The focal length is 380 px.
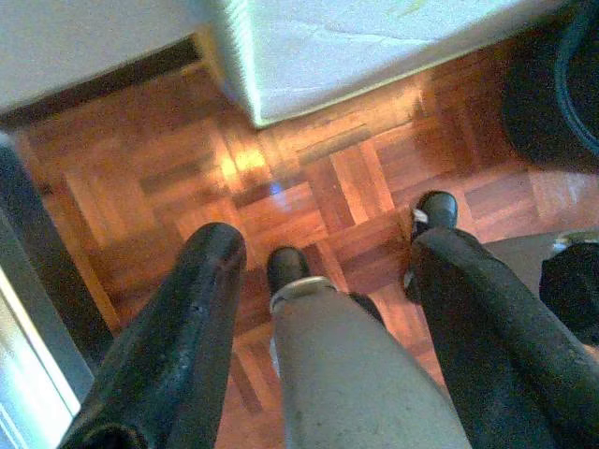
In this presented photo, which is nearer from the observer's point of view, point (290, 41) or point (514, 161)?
point (290, 41)

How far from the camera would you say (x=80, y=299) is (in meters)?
0.595

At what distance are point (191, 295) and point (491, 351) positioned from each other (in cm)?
5.5

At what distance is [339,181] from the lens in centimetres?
66.3

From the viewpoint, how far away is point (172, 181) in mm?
637

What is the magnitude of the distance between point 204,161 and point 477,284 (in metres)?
0.606

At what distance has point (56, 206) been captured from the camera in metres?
0.621

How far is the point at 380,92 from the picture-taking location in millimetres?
649

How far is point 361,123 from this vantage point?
652mm

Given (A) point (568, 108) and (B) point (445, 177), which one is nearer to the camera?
(A) point (568, 108)

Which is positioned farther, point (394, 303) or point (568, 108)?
point (394, 303)

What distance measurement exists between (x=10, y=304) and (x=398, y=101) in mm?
645

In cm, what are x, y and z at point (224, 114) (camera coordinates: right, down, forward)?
(-12.9, -17.9, 62.7)

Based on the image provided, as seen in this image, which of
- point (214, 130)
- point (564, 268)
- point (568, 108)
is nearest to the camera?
point (564, 268)

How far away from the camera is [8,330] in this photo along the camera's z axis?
1.579ft

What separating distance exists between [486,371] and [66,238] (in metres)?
0.696

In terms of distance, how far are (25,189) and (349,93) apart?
513 mm

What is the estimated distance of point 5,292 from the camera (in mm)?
485

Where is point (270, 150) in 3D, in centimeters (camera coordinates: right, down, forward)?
(-5.5, -12.4, 64.3)

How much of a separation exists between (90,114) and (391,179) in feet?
1.671

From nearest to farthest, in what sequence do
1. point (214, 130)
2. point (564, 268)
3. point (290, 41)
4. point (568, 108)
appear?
point (290, 41), point (564, 268), point (568, 108), point (214, 130)

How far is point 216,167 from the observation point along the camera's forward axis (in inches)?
25.12

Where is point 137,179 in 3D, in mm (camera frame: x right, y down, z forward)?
(-274, -74, 631)
